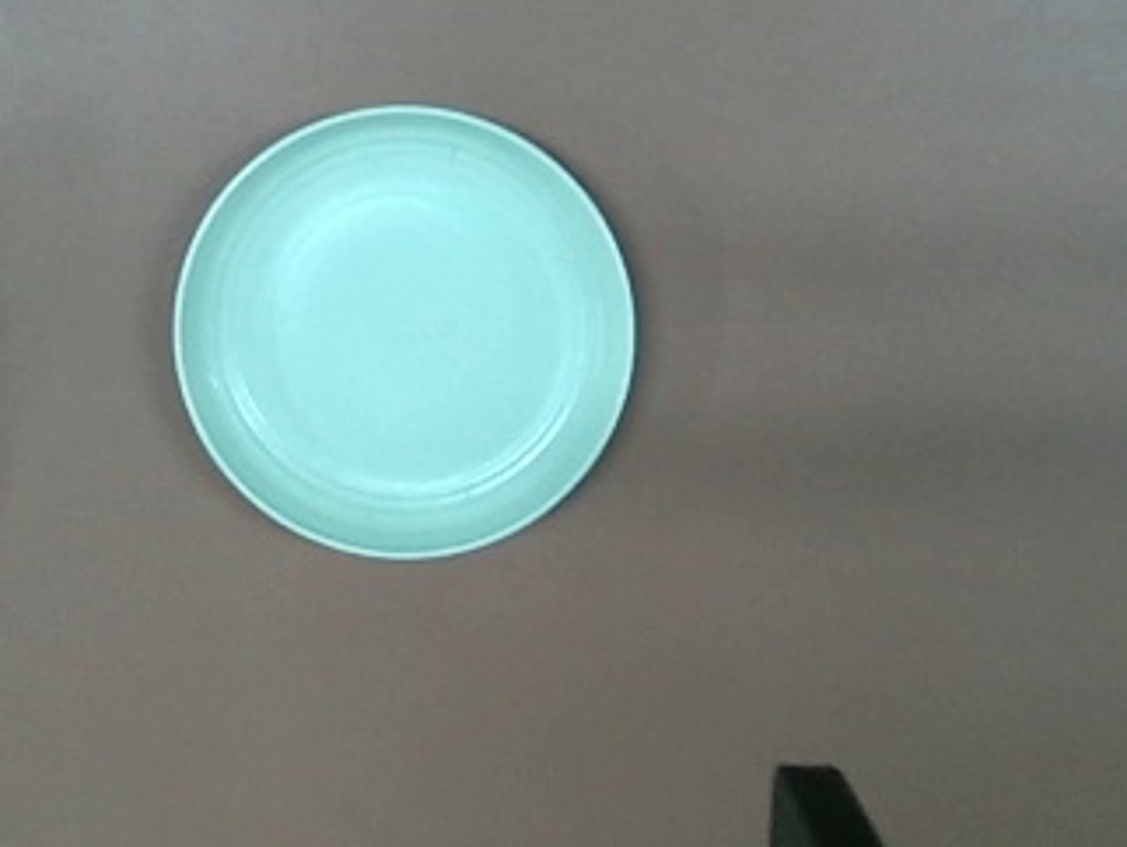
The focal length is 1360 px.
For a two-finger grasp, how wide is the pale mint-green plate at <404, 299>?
Probably around 19.7 centimeters.
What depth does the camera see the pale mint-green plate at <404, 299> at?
The pale mint-green plate at <404, 299> sits about 60.4 centimeters away.
